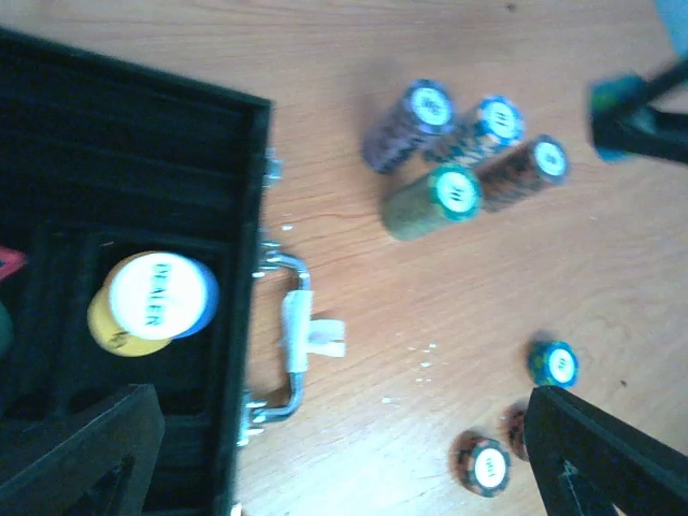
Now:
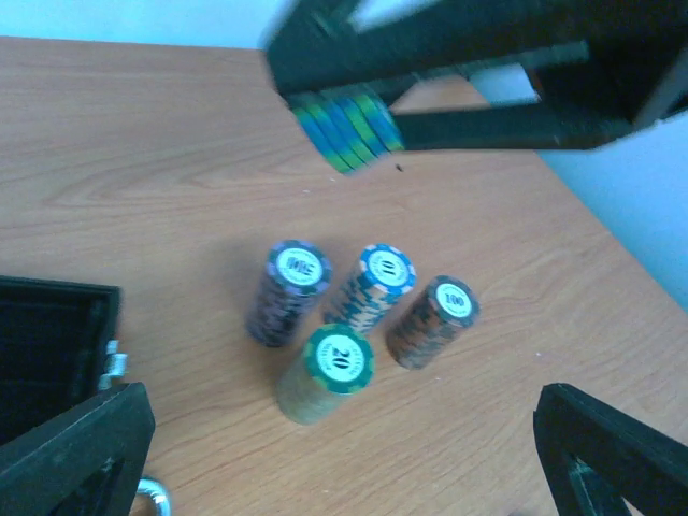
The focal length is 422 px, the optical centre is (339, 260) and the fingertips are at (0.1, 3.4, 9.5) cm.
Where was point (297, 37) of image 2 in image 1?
out of view
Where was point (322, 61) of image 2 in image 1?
out of view
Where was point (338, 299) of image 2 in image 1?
[444, 140]
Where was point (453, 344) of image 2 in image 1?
[532, 197]
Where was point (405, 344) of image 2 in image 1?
[491, 190]
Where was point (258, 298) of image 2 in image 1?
[383, 128]
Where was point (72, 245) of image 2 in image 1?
[213, 50]
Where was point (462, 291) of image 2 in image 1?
[558, 152]
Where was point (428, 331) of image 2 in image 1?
[519, 182]
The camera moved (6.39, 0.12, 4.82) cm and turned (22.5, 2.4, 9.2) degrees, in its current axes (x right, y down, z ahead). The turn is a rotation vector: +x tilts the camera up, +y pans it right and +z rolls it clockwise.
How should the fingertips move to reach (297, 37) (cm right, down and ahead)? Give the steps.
Same point in image 1: out of view, so can't triangulate
Depth by eye ~ 9.4 cm
Right of the camera = (x - centre x) * depth / focal length = (297 - 339) * 9.4 / 422 = -0.9 cm
Down from the camera = (y - centre y) * depth / focal length = (37 - 260) * 9.4 / 422 = -5.0 cm
Offset = (right, down, depth) - fingertips = (-0.9, -5.0, 9.4) - (0.1, 3.4, 9.5) = (-1.0, -8.4, -0.1) cm
Is that point where the fingertips would close? no
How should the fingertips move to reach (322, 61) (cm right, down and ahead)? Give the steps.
Same point in image 1: out of view, so can't triangulate
Depth by eye ~ 9.1 cm
Right of the camera = (x - centre x) * depth / focal length = (322 - 339) * 9.1 / 422 = -0.4 cm
Down from the camera = (y - centre y) * depth / focal length = (61 - 260) * 9.1 / 422 = -4.3 cm
Offset = (right, down, depth) - fingertips = (-0.4, -4.3, 9.1) - (0.1, 3.4, 9.5) = (-0.5, -7.7, -0.4) cm
Is that point where the fingertips would close? no
